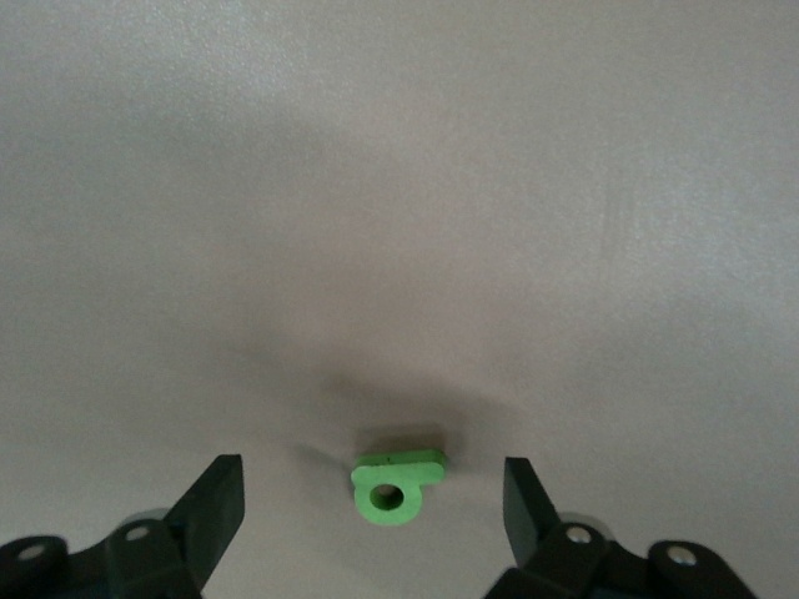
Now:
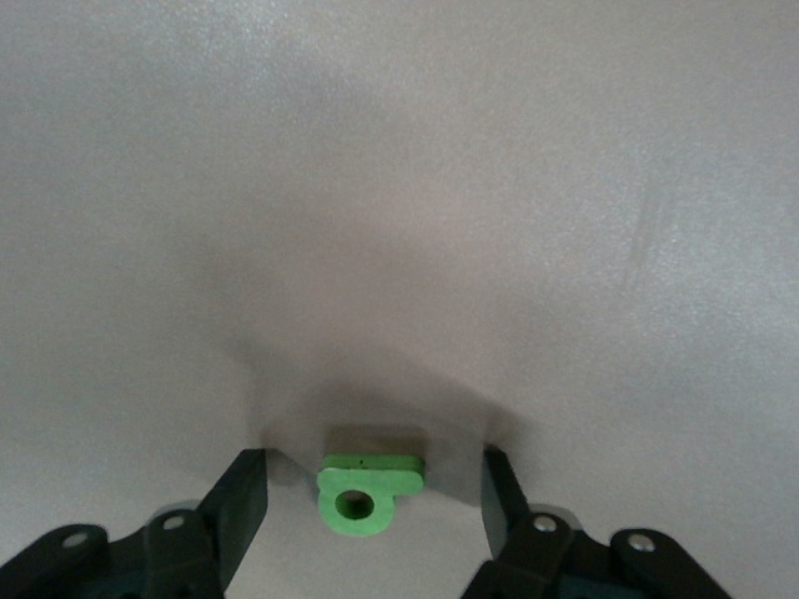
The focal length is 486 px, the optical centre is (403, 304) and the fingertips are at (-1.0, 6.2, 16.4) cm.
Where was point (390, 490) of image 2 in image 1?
[416, 481]
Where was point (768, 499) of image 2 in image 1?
[755, 456]
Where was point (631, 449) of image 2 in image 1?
[625, 424]
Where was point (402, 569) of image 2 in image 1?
[435, 552]
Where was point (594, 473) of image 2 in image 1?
[595, 448]
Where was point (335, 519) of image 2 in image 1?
[370, 511]
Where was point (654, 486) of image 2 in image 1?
[651, 454]
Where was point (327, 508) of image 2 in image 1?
[363, 502]
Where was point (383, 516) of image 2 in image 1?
[413, 504]
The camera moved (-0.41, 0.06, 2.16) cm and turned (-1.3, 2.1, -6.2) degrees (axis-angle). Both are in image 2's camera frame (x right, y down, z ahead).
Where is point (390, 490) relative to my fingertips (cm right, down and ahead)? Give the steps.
Same point in image 1: (416, 481)
Lens distortion: small
Corrected for the turn = (416, 481) rotated by (1.3, -2.1, 6.2) degrees = (380, 468)
Shift in y = 468 - 490 = -22 px
Pixels from centre = 468 - 304 = 164 px
Depth = (focal length · move down - pixels from centre · move ahead) / shift = (486 · 0.06 - 164 · 2.16) / (-22) = (29.16 - 354.24) / (-22) = -325.08 / (-22) = 14.8 cm
Right of the camera = (x - centre x) · depth / focal length = (390 - 403) · 14.8 / 486 = -0.4 cm
Down from the camera = (y - centre y) · depth / focal length = (490 - 304) · 14.8 / 486 = 5.7 cm
From the fingertips = (right, down, depth) - fingertips = (-0.4, 5.7, 14.8) - (-1.0, 6.2, 16.4) = (0.6, -0.5, -1.6) cm
Is that point where the fingertips would close? yes
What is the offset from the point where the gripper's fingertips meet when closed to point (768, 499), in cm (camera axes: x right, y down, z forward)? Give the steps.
Same point in image 1: (755, 456)
Lens distortion: small
Corrected for the turn = (755, 456) rotated by (1.3, -2.1, 6.2) degrees = (709, 475)
Shift in x = 709 - 768 = -59 px
Pixels from centre = 709 - 403 = 306 px
Depth = (focal length · move right - pixels from centre · move ahead) / shift = (486 · (-0.41) - 306 · 2.16) / (-59) = (-199.26 - 660.96) / (-59) = -860.22 / (-59) = 14.6 cm
Right of the camera = (x - centre x) · depth / focal length = (768 - 403) · 14.6 / 486 = 11.0 cm
Down from the camera = (y - centre y) · depth / focal length = (499 - 304) · 14.6 / 486 = 5.9 cm
From the fingertips = (right, down, depth) - fingertips = (11.0, 5.9, 14.6) - (-1.0, 6.2, 16.4) = (12.0, -0.3, -1.8) cm
Is that point where the fingertips would close? no
